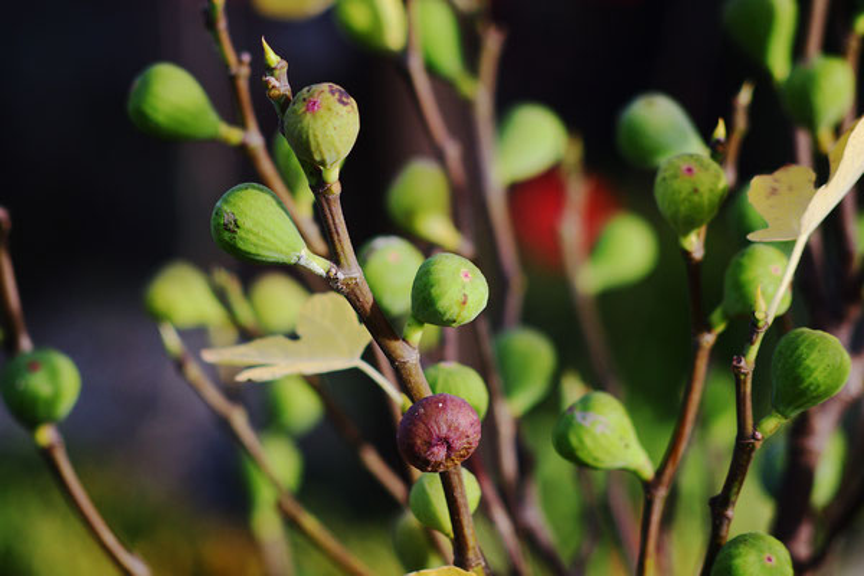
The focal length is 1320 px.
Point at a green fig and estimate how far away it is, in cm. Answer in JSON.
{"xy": [259, 229], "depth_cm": 46.4}
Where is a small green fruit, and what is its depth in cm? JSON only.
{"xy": [173, 105], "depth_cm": 61.5}
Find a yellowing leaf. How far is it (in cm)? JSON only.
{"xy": [304, 352], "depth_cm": 48.8}
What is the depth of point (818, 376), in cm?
48.5
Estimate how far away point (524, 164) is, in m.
0.796
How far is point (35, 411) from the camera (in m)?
0.620
